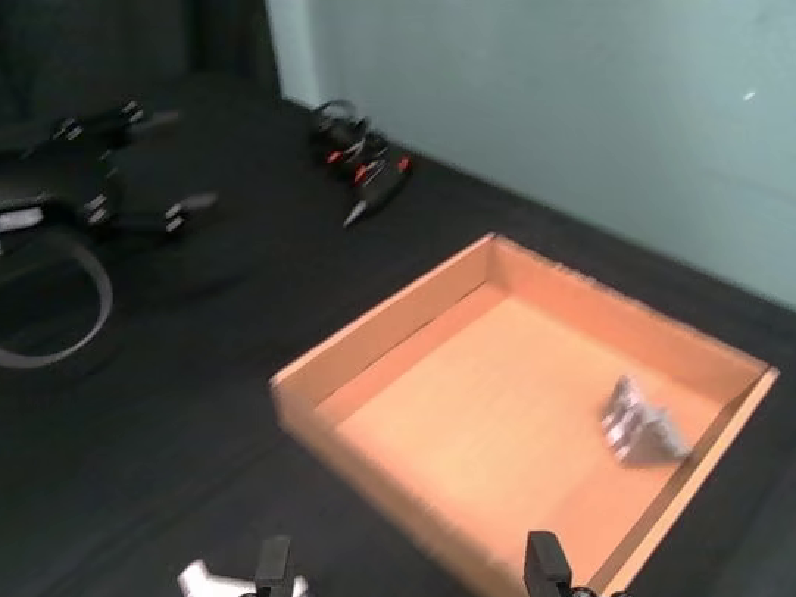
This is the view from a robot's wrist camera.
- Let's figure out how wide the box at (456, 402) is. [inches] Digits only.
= 8.0
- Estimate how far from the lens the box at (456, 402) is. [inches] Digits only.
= 14.2
